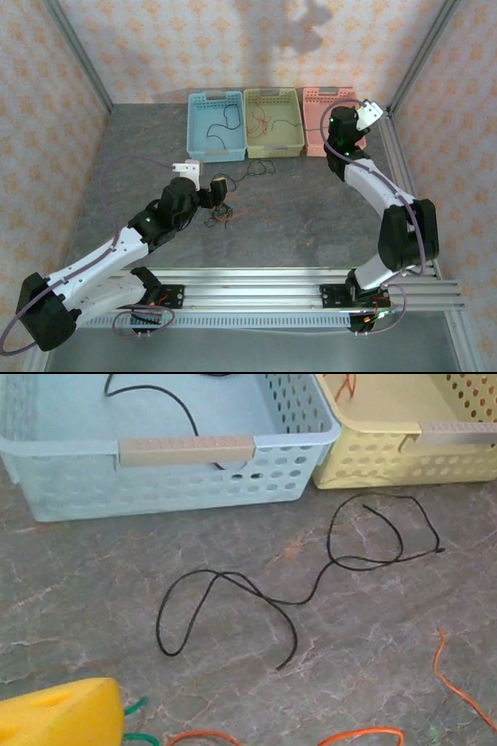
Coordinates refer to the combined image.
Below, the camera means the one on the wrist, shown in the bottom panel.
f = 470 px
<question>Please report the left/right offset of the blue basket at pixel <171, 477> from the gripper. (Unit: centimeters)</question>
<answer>9.5cm left</answer>
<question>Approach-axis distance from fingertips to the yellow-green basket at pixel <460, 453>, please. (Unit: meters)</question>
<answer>roughly 0.311m</answer>
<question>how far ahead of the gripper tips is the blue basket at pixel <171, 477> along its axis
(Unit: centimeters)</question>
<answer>roughly 21.6cm</answer>
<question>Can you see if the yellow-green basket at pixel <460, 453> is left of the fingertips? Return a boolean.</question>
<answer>false</answer>
